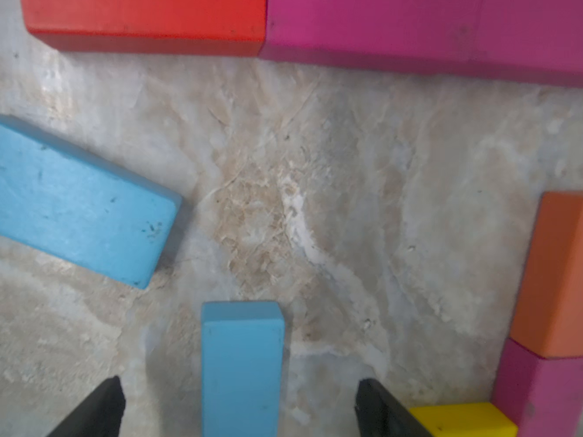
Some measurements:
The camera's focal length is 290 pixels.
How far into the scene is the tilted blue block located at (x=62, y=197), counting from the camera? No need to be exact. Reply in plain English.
Looks like 7 centimeters.
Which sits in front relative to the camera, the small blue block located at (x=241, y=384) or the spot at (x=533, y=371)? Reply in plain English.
Looks like the small blue block located at (x=241, y=384).
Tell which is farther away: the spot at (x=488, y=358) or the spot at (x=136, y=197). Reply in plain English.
I think the spot at (x=488, y=358).
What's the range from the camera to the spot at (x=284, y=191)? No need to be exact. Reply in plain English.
Its depth is about 11 centimeters.
